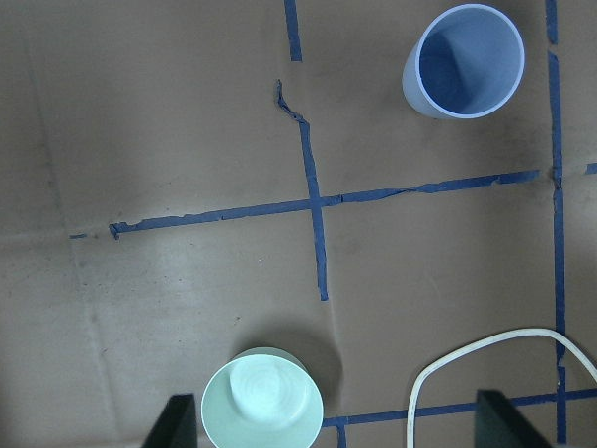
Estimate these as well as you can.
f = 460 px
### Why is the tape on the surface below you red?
It isn't red; the tape is blue.

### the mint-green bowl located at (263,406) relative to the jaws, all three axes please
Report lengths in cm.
Left 5.1 cm; down 15.4 cm; forward 31.8 cm

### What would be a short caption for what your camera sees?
Blue cup and pale green container on a taped surface

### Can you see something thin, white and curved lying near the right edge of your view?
Yes, a white cord-like strip.

